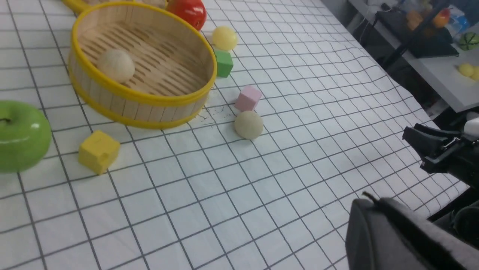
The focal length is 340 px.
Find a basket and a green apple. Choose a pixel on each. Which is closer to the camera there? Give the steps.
Basket: at (158, 100), depth ≈ 47.1 cm
Green apple: at (25, 130), depth ≈ 36.2 cm
Comparison: 36.2 < 47.1
Closer to the camera: green apple
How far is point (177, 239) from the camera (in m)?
0.426
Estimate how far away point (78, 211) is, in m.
0.399
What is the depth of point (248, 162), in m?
0.551
